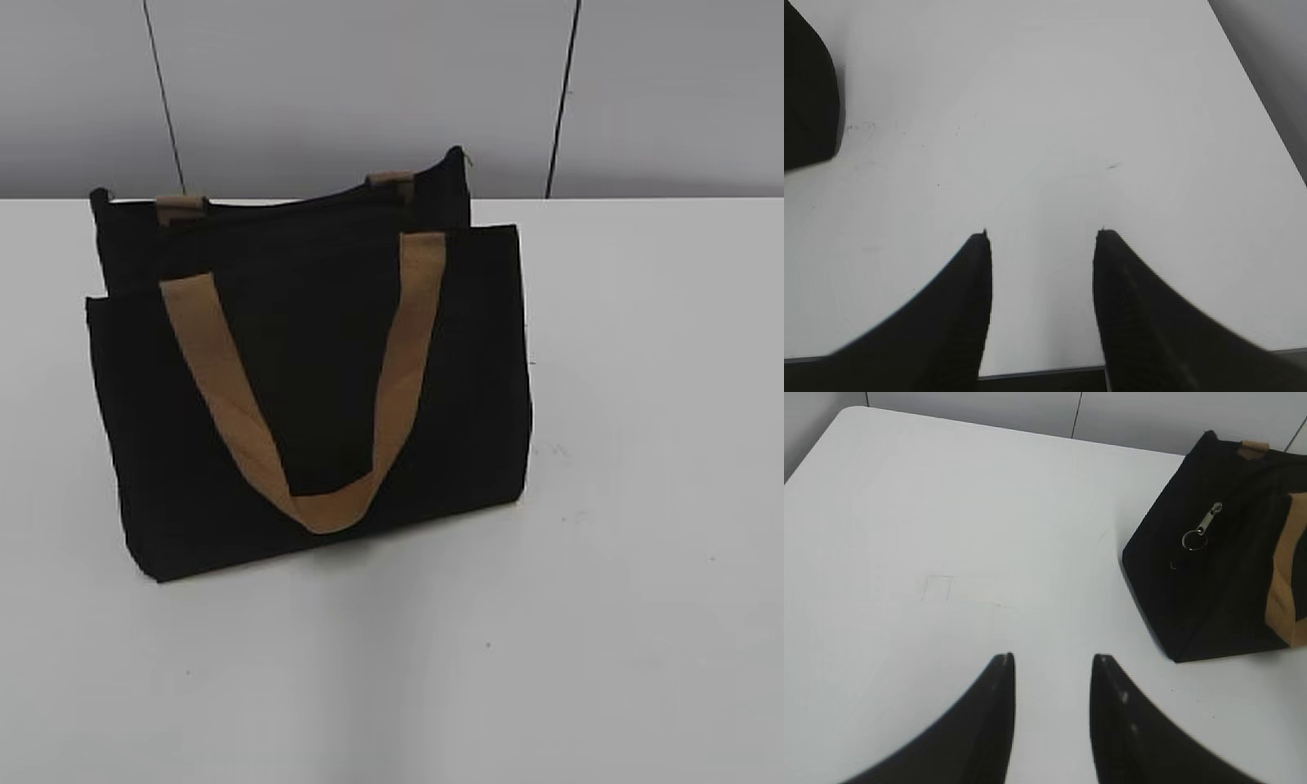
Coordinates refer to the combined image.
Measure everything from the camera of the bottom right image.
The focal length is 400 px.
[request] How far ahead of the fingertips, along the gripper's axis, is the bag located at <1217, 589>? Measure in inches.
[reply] 9.5 inches
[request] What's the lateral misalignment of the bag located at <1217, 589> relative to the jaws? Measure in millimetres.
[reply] right: 151 millimetres
